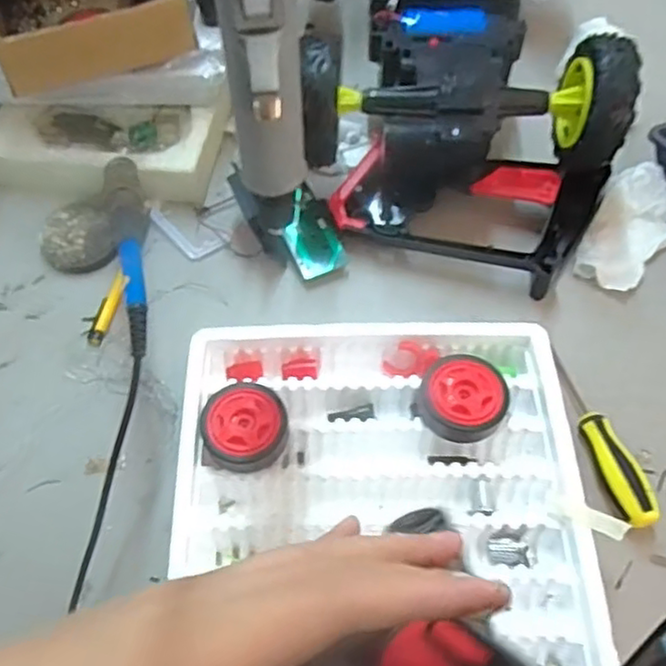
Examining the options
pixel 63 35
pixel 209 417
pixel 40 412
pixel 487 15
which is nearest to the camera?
pixel 209 417

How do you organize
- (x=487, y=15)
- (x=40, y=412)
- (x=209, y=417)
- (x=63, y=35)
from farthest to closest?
(x=487, y=15), (x=63, y=35), (x=40, y=412), (x=209, y=417)

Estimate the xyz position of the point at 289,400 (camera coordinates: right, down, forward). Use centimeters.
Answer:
(-3.2, 4.9, 47.1)

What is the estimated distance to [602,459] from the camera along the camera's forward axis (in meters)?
0.45

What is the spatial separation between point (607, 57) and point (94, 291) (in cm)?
42.1

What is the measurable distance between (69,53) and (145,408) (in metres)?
0.30

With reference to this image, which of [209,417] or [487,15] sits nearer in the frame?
[209,417]

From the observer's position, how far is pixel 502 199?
58.2 centimetres

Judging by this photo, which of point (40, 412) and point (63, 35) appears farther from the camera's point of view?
point (63, 35)

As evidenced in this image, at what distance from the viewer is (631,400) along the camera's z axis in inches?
19.85

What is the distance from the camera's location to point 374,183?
0.59m

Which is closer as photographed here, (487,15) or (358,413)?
(358,413)

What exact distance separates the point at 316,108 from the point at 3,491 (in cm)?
35.6

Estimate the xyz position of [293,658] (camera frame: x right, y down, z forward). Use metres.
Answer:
(-0.010, 0.080, 0.157)

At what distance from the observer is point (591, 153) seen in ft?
1.72

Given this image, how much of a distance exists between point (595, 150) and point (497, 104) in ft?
0.28

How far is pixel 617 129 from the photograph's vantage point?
0.51 m

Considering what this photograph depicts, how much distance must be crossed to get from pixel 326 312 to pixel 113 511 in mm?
223

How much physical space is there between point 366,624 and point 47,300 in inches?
18.23

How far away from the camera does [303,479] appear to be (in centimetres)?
43.1

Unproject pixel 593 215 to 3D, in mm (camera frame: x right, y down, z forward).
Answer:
(214, -95, 577)

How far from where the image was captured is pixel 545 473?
1.425 feet

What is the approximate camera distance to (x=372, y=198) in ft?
1.91
